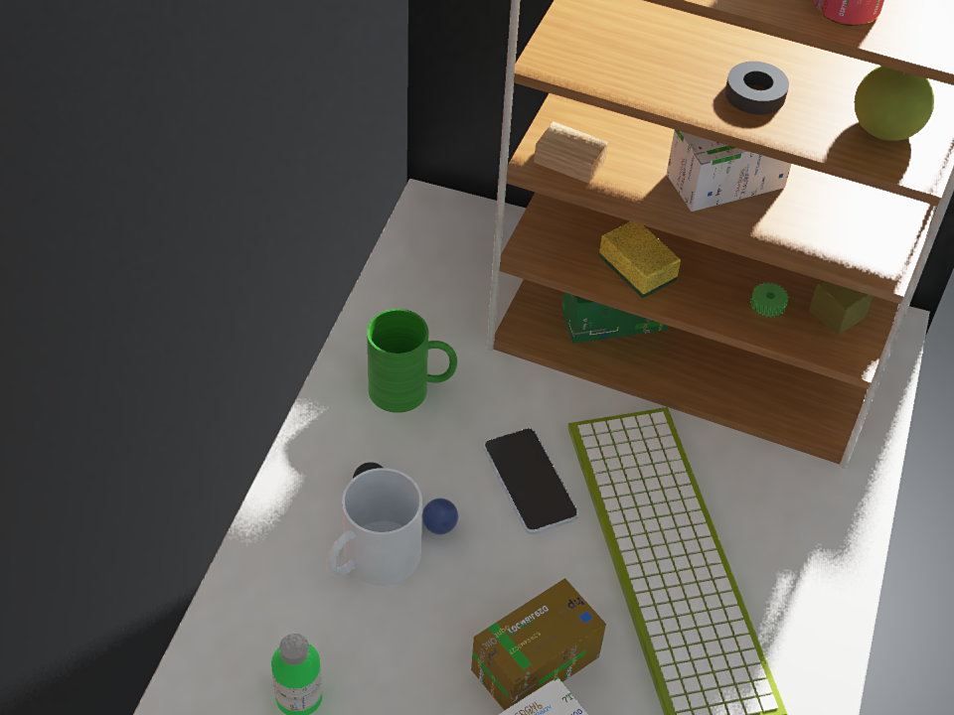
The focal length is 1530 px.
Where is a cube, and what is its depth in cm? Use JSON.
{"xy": [839, 306], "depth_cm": 178.6}
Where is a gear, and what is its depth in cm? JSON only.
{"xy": [769, 299], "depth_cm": 182.7}
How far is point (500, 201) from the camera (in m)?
1.78
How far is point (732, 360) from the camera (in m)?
1.98
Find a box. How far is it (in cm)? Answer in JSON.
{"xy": [538, 644], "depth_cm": 163.0}
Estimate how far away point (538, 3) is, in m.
1.92
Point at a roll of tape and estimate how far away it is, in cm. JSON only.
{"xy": [754, 97], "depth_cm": 160.0}
